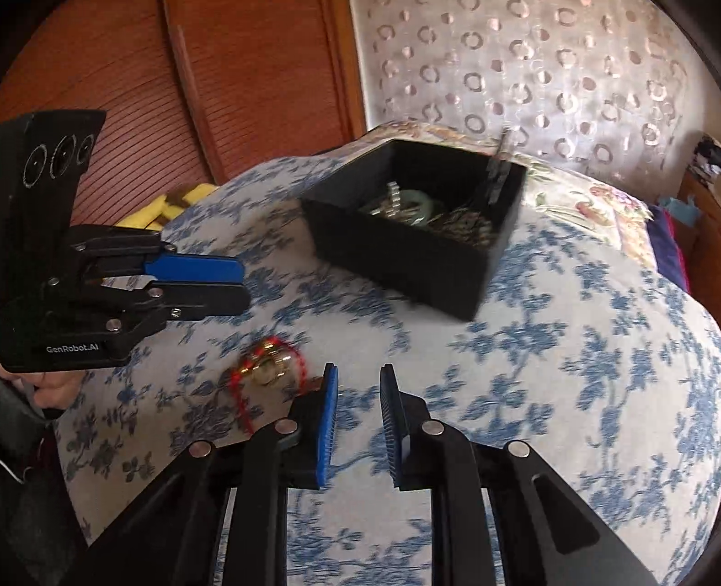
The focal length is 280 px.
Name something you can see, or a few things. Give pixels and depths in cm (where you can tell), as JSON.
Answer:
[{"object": "bracelet", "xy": [269, 362]}, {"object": "wooden headboard", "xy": [132, 87]}, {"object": "box", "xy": [407, 261], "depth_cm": 15.7}]

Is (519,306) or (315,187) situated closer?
(519,306)

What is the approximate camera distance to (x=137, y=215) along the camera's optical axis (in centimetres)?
48.4

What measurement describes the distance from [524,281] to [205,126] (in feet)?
3.11

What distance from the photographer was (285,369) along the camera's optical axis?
0.15 m

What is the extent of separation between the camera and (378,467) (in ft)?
0.37

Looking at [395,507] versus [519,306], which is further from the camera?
[519,306]

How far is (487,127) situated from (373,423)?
6.867 feet

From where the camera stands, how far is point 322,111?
1061 mm

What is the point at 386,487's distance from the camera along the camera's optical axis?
10.6 cm

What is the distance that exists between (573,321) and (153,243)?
0.27m

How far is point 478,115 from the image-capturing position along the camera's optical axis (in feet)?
5.09

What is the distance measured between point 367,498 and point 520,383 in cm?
9.8

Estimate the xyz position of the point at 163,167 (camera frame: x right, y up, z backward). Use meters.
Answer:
(-0.605, 0.396, -0.651)

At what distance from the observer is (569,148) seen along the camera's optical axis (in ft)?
4.25

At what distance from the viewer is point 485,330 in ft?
0.51

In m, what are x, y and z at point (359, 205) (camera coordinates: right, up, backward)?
(-0.001, 0.073, -0.227)

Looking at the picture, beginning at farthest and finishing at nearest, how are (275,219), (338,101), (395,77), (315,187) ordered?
1. (395,77)
2. (338,101)
3. (275,219)
4. (315,187)
